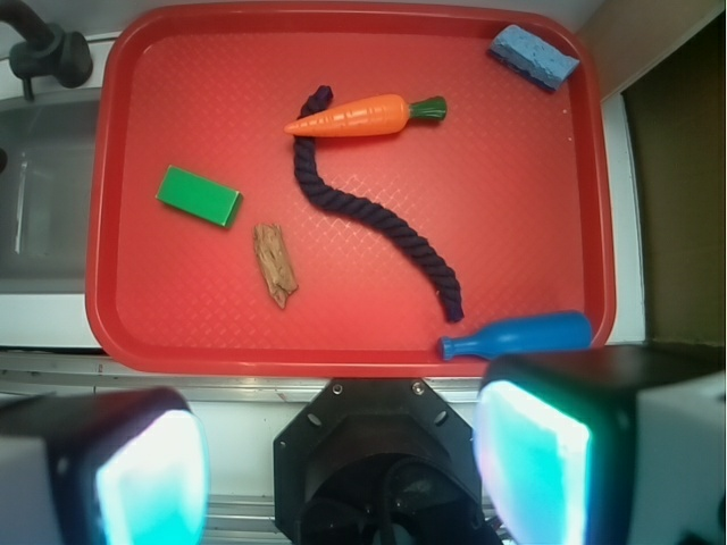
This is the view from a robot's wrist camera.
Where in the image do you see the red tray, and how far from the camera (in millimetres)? 352,342, 286mm
